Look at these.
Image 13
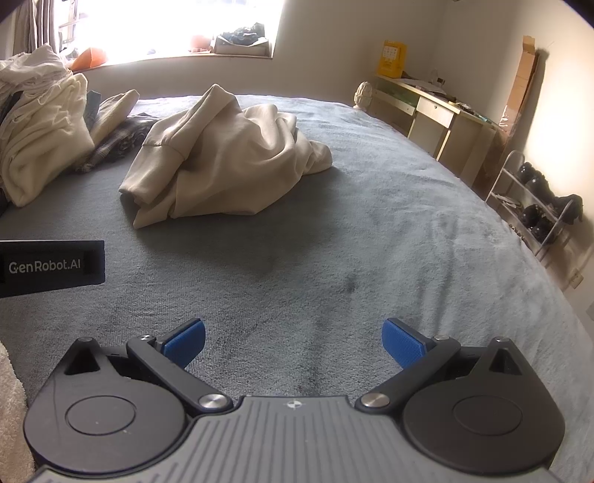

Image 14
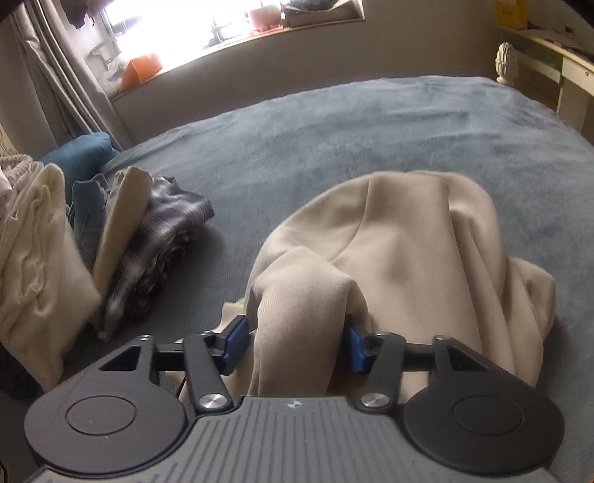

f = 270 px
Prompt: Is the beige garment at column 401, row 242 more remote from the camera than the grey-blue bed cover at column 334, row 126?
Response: no

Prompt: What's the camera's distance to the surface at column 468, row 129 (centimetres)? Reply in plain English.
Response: It's about 37.7 cm away.

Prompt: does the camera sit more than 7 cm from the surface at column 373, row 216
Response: yes

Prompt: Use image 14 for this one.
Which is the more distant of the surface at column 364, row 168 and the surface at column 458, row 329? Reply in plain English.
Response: The surface at column 364, row 168 sits farther back.

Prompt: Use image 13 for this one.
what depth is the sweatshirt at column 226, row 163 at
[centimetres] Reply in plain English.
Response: Close to 33.8 cm.

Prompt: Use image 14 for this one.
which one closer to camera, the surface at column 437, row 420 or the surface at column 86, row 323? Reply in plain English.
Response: That's the surface at column 437, row 420.

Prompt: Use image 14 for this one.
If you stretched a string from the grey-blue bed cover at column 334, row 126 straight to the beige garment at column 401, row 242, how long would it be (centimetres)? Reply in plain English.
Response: Just about 38.3 cm.

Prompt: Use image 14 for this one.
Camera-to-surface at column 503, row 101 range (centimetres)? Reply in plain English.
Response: Its depth is about 42.6 cm.

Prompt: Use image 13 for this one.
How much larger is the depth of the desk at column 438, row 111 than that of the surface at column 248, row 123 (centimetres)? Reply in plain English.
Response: Something like 77.0 cm.

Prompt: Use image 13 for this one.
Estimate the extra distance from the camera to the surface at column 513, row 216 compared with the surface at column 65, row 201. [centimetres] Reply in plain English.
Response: 72.0 cm more distance.

